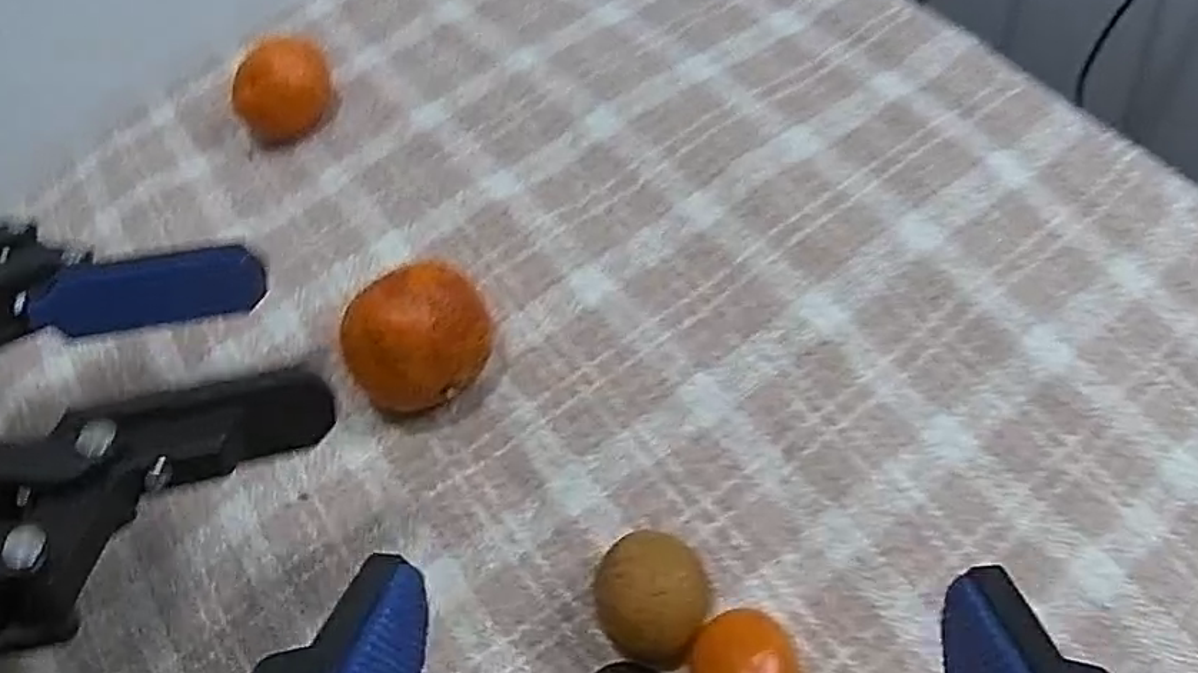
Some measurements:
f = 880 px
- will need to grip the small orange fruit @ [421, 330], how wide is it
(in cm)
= 3.8
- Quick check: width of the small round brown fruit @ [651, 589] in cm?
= 2.5
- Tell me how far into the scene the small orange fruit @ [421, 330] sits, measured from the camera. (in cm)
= 20.6
